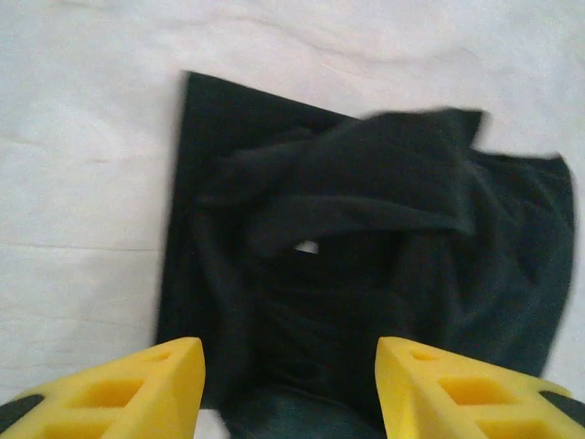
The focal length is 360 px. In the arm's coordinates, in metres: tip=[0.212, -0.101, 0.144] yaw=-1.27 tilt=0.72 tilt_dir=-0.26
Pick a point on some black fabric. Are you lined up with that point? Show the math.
Black fabric: pixel (463, 221)
Spot straight below the gripper: (202, 313)
Gap right in the picture: about 0.103 m
Gap up in the picture: about 0.044 m
Picture right, in the arm's axes = (cos(yaw), sin(yaw)) = (cos(-1.27), sin(-1.27)) = (0.296, -0.955)
Picture up, in the arm's axes = (-sin(yaw), cos(yaw)) = (0.955, 0.296)
Move = gap right * picture right + gap up * picture up = 0.103 * (0.296, -0.955) + 0.044 * (0.955, 0.296) = (0.073, -0.085) m
Target = tip + move = (0.212, -0.101) + (0.073, -0.085) = (0.285, -0.186) m
Distance to move = sqrt(0.073^2 + (-0.085)^2) = 0.112 m
Lined up (within 0.02 m)? 0.112 >= 0.02, so no
